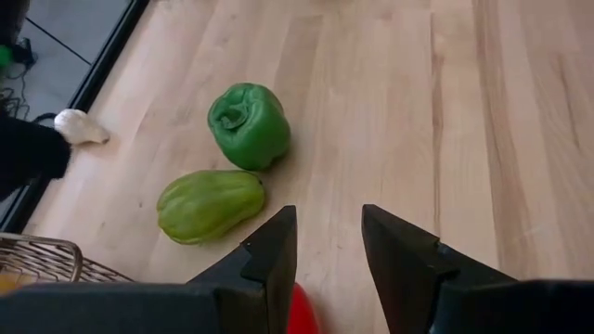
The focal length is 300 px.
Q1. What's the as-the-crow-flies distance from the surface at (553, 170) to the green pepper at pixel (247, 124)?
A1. approximately 27.2 cm

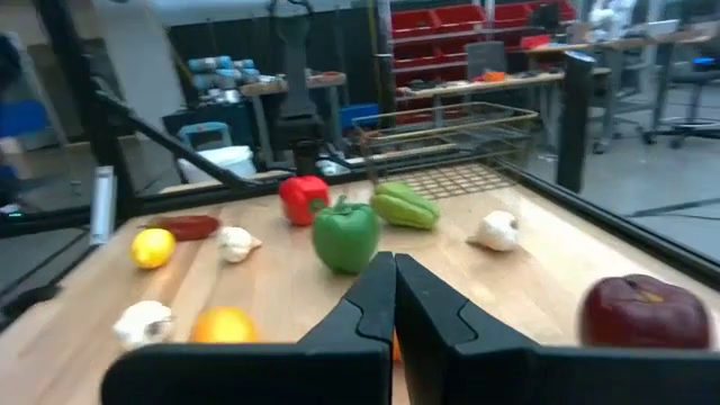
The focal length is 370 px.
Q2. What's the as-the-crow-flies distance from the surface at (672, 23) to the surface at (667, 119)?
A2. approximately 91.2 cm

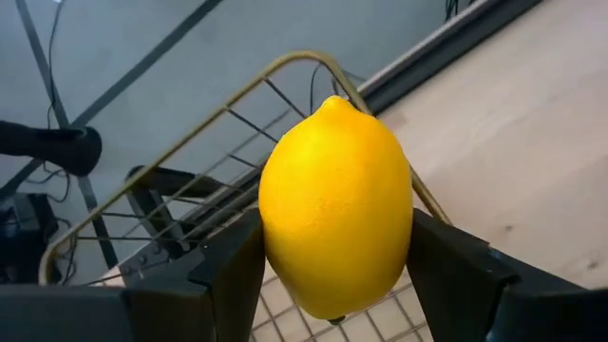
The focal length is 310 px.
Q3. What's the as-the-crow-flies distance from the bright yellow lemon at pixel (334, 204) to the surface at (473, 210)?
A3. approximately 18.1 cm

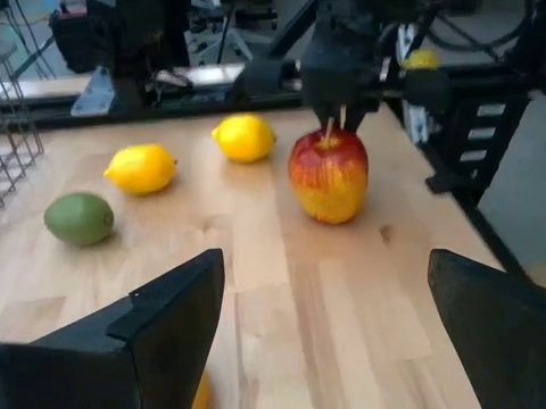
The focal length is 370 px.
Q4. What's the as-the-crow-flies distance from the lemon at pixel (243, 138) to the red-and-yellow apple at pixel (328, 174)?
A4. approximately 14.0 cm

